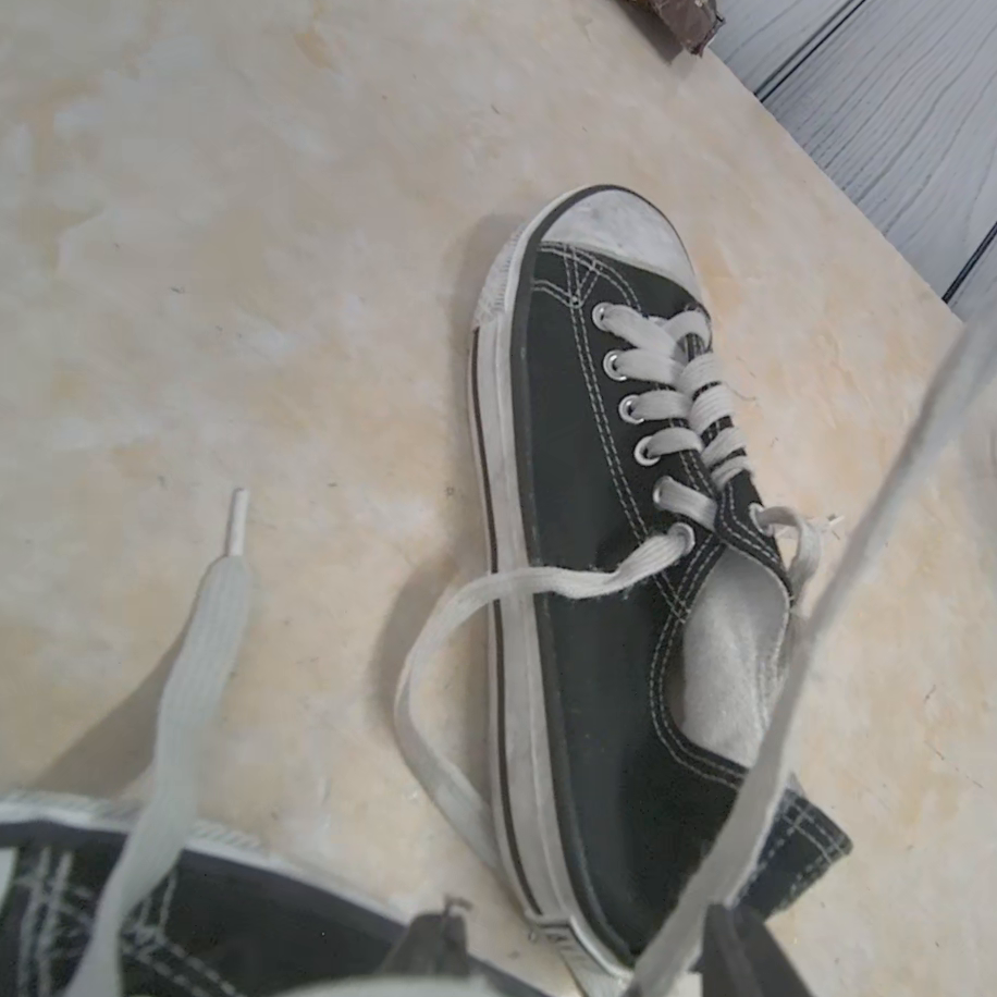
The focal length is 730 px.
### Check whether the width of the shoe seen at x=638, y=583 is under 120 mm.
yes

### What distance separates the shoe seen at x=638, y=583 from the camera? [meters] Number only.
0.200

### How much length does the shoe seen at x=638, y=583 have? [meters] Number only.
0.214

